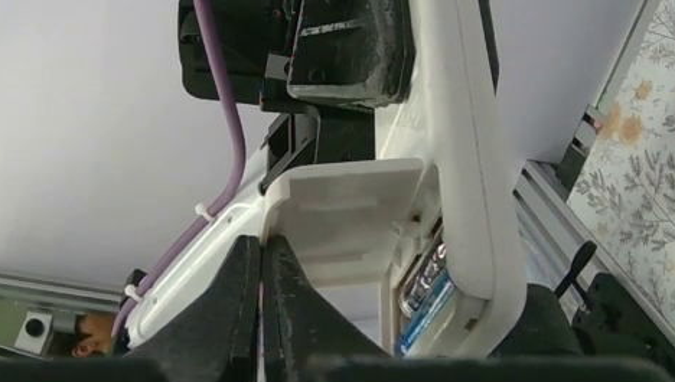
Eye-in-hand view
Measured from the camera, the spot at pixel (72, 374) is 3.2 cm away.
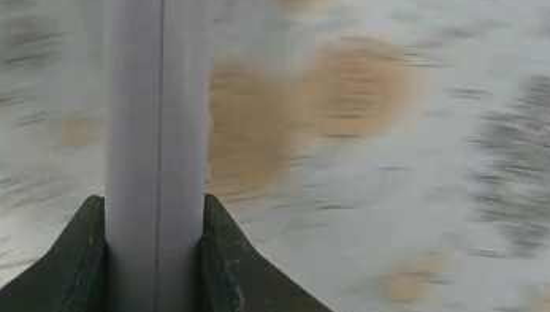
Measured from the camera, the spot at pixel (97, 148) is 20.1 cm away.
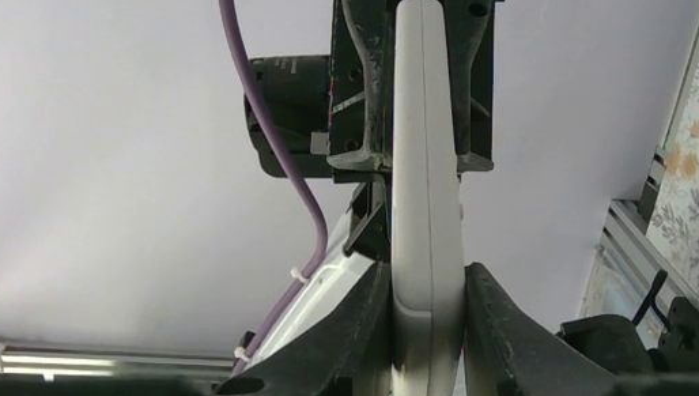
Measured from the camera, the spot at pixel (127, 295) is 83.8 cm away.
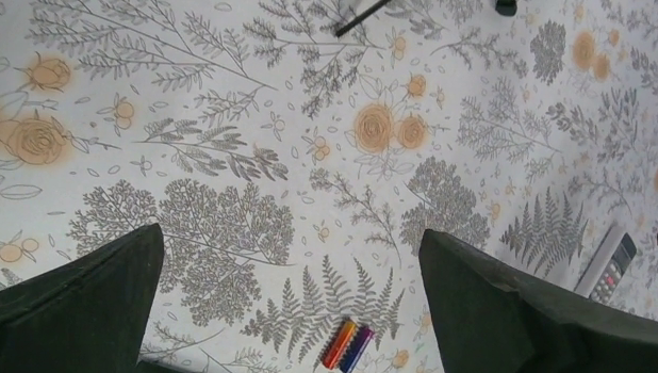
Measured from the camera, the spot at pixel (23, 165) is 24.9 cm away.
